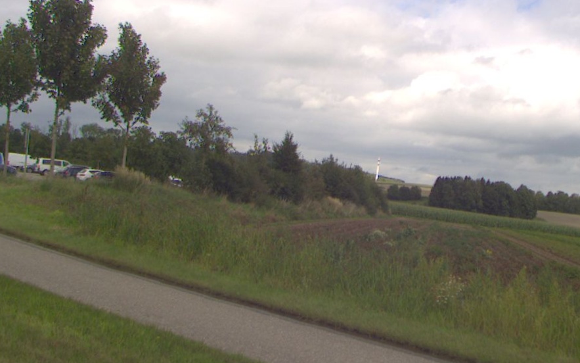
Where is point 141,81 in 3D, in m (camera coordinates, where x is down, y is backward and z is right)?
(-4.46, -31.85, -6.89)

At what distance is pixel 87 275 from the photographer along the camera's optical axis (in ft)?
35.6

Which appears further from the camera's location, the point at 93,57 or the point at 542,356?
the point at 93,57

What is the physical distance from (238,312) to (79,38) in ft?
58.7

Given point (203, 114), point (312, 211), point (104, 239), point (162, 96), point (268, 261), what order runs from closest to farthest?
point (268, 261), point (104, 239), point (162, 96), point (203, 114), point (312, 211)

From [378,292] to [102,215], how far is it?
8290 millimetres

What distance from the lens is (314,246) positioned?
1267 cm

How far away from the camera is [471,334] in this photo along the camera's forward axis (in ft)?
28.4

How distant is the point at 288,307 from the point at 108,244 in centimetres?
646

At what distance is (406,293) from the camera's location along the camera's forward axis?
9.87 meters

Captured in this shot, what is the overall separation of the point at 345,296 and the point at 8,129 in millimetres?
24597

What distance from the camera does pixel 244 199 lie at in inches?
1702

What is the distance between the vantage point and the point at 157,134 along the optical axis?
2211 inches

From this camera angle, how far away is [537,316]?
8.51 m

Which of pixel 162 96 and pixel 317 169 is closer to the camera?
pixel 162 96

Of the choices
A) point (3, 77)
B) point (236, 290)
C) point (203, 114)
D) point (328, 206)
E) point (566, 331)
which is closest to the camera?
point (566, 331)

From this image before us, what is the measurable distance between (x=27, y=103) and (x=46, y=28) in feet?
27.3

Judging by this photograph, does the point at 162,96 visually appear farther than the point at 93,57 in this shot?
Yes

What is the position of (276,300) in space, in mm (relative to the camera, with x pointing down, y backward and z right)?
(1744, -9894, -188)

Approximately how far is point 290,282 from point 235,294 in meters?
1.43

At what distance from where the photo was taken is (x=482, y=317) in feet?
29.3

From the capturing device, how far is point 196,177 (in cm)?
3749

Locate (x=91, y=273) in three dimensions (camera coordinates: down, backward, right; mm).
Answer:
(1483, -11111, -3236)
